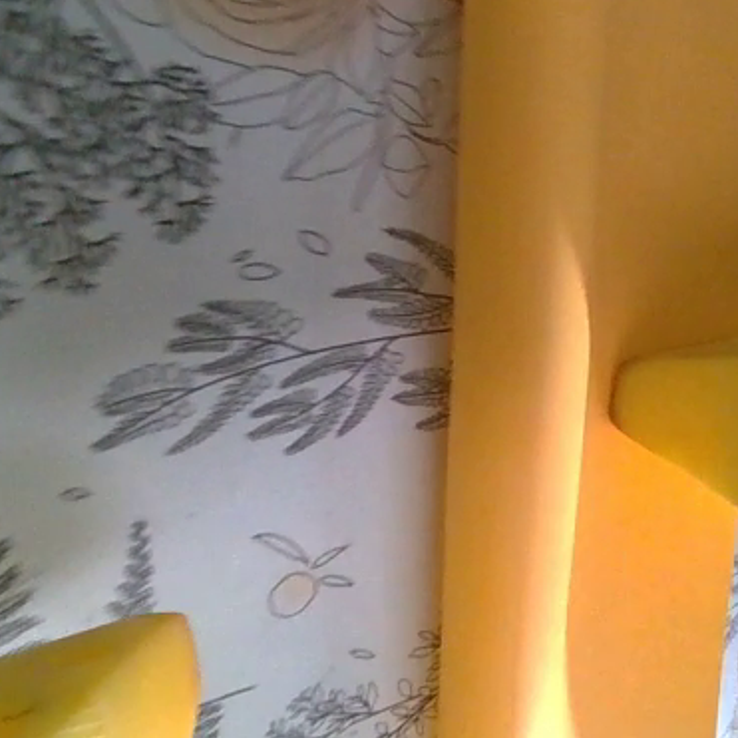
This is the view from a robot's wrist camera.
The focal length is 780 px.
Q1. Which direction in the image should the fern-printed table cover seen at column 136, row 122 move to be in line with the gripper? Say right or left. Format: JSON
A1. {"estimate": "right"}

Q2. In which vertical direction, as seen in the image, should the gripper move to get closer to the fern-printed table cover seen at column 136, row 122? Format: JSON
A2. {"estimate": "up"}

